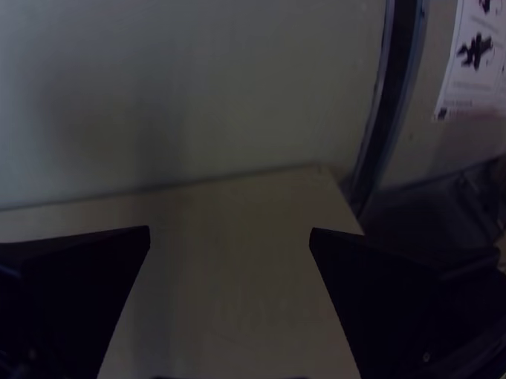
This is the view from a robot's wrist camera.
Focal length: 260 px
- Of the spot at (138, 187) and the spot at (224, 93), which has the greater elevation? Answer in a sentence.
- Of the spot at (138, 187) and the spot at (224, 93), the spot at (224, 93) is higher.
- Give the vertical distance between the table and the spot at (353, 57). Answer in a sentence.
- Relative to the table, the height of the spot at (353, 57) is 0.243 metres.
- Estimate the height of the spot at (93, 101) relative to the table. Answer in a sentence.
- The spot at (93, 101) is 0.213 metres above the table.
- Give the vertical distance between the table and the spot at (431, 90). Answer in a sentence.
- Relative to the table, the height of the spot at (431, 90) is 0.180 metres.
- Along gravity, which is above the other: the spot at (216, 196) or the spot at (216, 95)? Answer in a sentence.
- The one that's higher is the spot at (216, 95).
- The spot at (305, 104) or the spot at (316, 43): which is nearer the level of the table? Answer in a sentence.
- Of the spot at (305, 104) and the spot at (316, 43), the spot at (305, 104) is lower.
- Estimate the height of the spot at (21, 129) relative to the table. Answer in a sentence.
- Measured up from the table, the spot at (21, 129) is at 0.198 metres.
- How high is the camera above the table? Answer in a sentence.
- The lens's height over the table is 0.377 metres.
